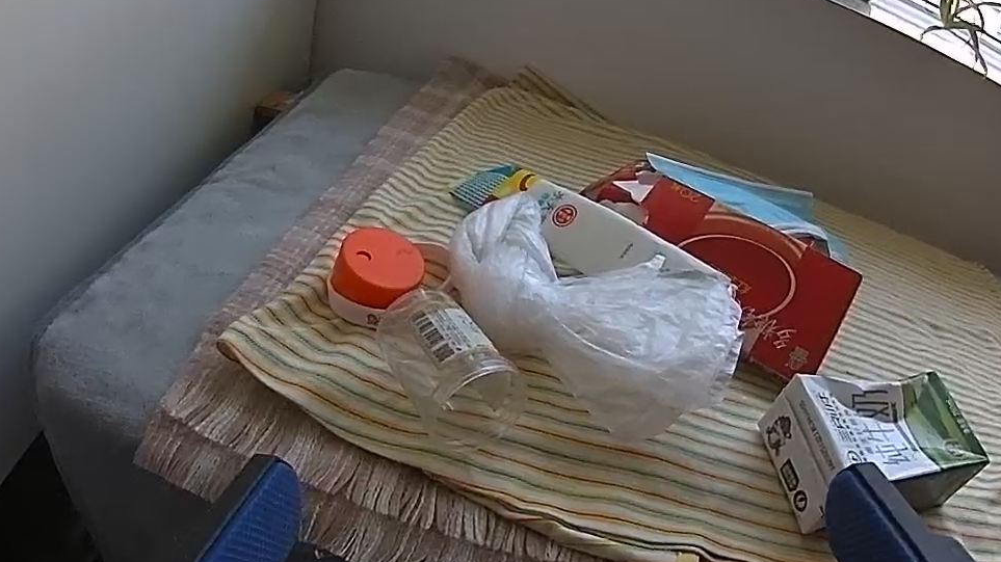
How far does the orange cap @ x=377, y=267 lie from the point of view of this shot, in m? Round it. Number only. 0.30
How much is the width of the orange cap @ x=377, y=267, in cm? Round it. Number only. 4
